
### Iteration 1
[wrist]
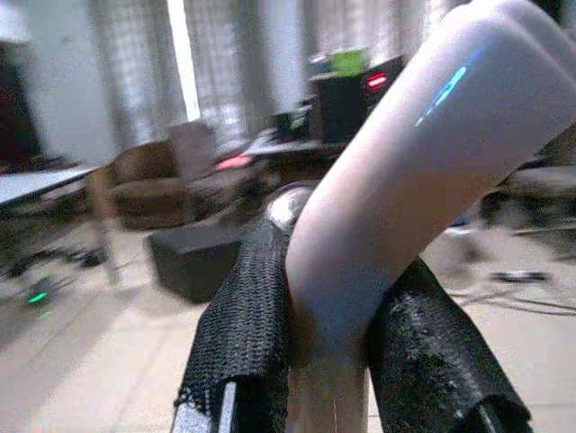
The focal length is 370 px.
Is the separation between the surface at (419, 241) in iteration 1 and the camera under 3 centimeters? no

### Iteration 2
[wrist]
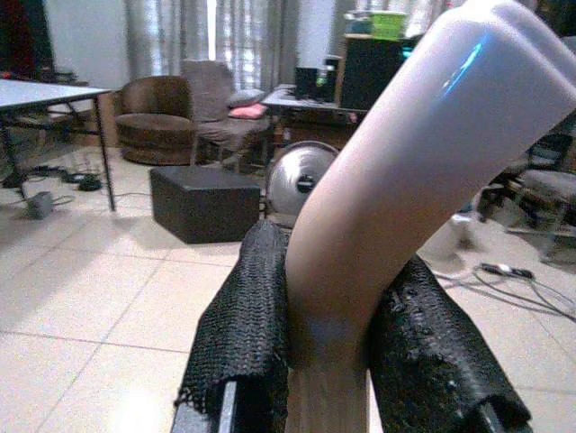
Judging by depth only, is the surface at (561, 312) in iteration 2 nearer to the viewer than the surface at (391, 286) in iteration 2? no
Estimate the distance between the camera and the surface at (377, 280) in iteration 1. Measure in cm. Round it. 6
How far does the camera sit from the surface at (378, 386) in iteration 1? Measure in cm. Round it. 7
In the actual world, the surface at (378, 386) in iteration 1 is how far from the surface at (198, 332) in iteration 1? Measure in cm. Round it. 3
